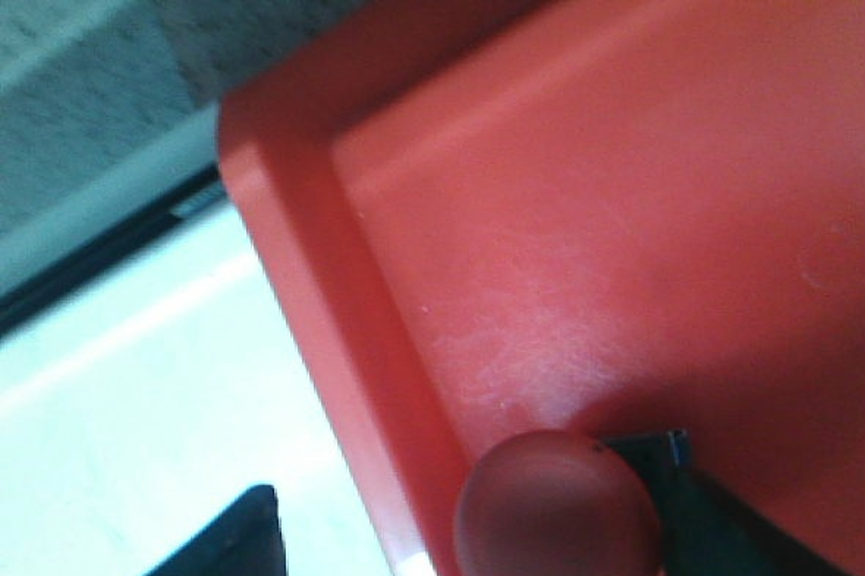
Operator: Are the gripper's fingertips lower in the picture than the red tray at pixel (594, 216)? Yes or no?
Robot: yes
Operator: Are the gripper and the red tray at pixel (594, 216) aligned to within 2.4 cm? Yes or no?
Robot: no
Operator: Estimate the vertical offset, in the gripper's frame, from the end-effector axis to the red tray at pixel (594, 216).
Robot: 2.9 cm up
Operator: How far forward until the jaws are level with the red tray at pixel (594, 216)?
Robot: 11.3 cm
